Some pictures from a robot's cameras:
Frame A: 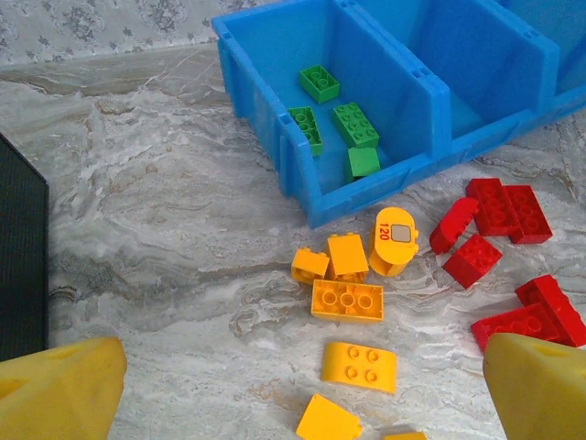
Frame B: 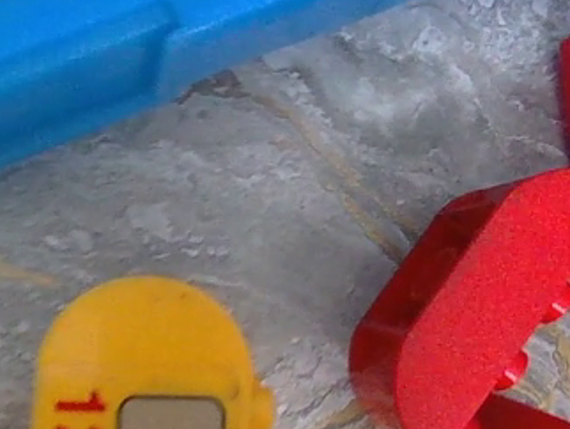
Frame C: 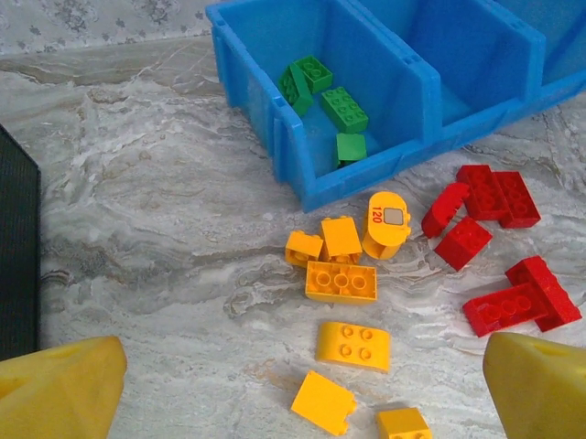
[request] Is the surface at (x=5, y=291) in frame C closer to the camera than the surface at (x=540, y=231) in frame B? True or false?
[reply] false
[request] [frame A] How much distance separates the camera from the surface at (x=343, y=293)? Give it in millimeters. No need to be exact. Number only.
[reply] 327
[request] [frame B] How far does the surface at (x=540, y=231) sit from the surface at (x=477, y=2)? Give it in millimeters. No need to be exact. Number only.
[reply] 63
